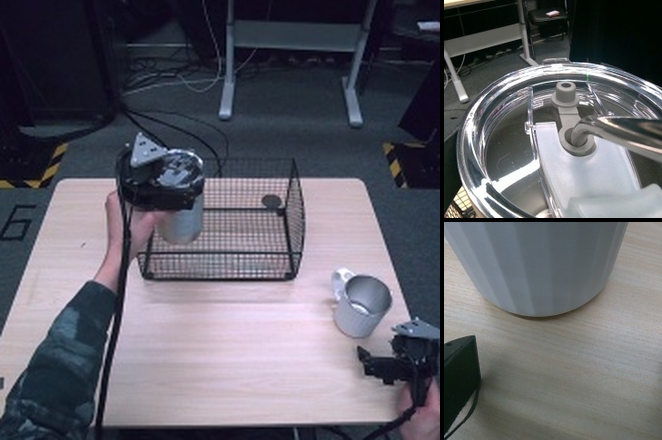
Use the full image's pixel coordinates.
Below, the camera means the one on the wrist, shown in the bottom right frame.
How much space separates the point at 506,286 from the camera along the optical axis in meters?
0.09

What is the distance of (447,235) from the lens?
0.256ft

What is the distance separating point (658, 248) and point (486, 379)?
0.13 meters

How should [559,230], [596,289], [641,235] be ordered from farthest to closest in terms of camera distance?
[641,235] > [596,289] > [559,230]

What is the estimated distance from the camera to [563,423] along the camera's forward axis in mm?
91

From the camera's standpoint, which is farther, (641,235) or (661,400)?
(641,235)

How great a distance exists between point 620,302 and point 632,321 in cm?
1.3

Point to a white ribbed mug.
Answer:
(536, 257)

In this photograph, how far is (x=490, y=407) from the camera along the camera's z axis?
0.10 metres

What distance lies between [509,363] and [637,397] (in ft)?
0.20

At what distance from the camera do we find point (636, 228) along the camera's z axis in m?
0.14

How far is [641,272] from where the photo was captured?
0.13 metres

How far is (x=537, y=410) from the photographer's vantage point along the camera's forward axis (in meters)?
0.09

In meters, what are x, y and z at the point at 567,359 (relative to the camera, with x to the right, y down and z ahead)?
(0.007, 0.014, 0.104)

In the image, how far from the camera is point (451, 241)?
0.08 m

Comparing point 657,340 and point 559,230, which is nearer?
point 559,230

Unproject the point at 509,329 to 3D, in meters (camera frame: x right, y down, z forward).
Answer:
(-0.023, -0.001, 0.113)

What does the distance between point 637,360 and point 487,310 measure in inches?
3.30
